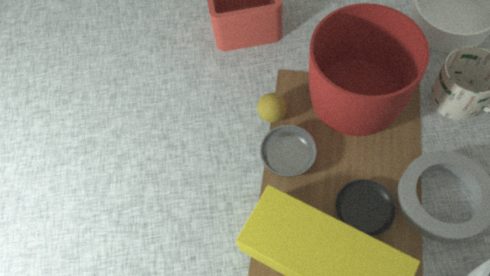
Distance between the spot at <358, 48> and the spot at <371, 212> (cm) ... 23
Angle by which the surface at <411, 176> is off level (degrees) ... 0
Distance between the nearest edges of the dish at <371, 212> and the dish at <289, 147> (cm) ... 5
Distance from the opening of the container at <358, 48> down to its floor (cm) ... 10
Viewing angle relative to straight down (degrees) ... 27
